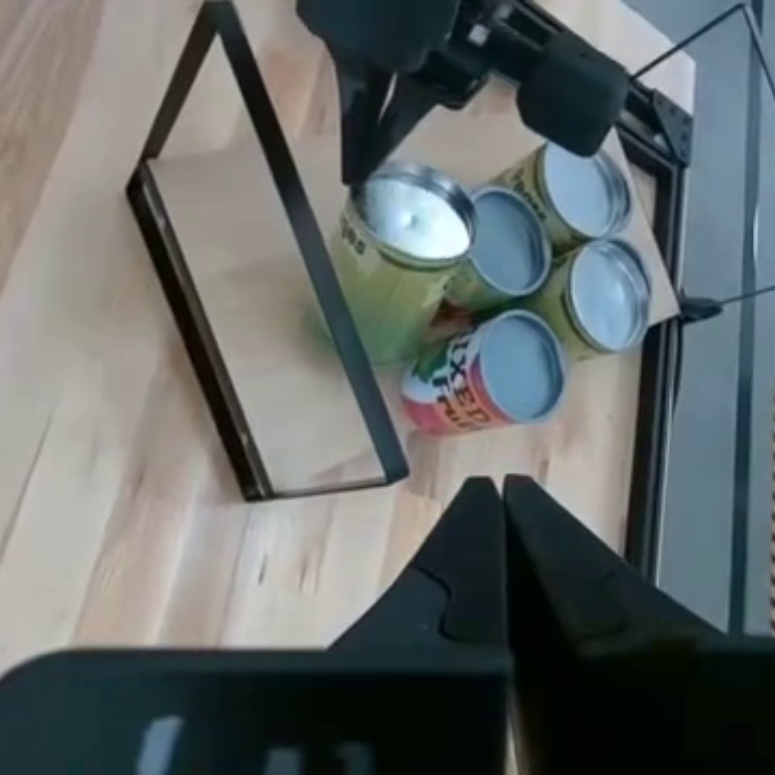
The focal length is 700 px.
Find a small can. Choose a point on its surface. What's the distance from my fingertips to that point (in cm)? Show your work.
Where the fingertips would meet: pixel (488, 509), depth ≈ 10.9 cm
Small can: pixel (590, 302), depth ≈ 41.2 cm
Ahead = object depth − fingertip depth = 41.2 − 10.9 = 30.3 cm
Right of the fingertips ≈ 9.0 cm
Down from the fingertips ≈ -7.0 cm
Total distance = √(ahead² + right² + down²) = √(30.3² + 9.0² + (-7.0)²) = 32.4 cm
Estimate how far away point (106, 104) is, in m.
0.419
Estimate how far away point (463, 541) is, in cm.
8.1
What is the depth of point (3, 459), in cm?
35.9
